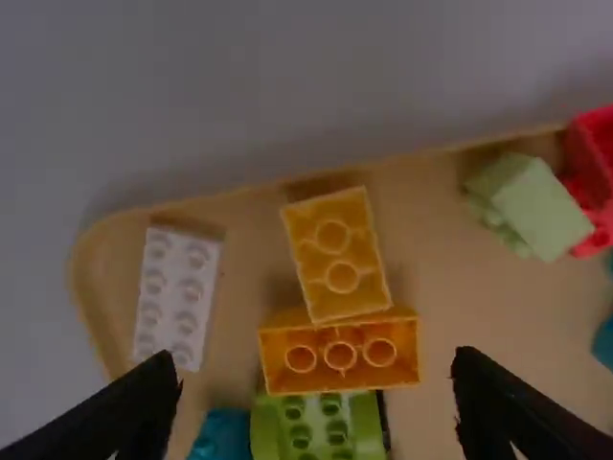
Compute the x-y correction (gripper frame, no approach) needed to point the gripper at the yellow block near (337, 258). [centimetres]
right by 0.8 centimeters; up by 0.2 centimeters
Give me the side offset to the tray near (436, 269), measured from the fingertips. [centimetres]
right by 5.3 centimeters
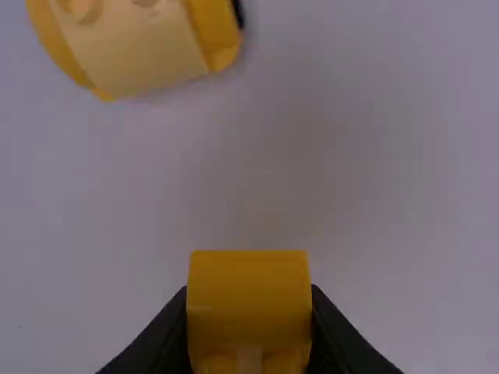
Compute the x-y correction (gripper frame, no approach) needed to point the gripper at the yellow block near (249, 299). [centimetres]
left by 0.1 centimeters; up by 1.4 centimeters
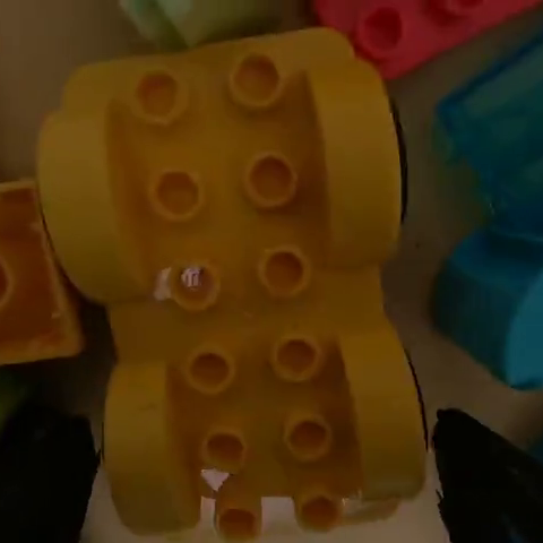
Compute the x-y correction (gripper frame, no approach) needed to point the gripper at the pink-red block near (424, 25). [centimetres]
right by 3.0 centimeters; up by 7.9 centimeters
